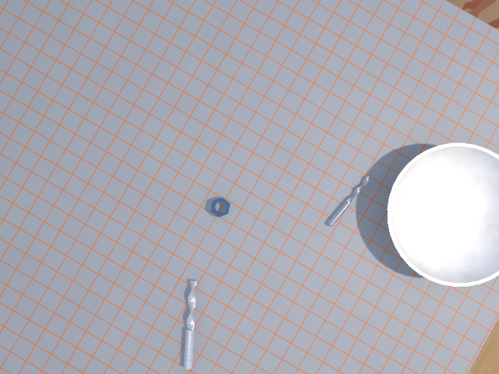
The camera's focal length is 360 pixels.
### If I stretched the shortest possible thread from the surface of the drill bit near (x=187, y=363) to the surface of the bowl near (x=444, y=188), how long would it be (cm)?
18

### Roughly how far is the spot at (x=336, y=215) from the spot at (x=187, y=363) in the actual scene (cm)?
19

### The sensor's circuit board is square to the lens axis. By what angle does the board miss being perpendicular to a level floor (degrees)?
89

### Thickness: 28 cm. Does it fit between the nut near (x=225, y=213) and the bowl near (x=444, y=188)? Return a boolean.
false

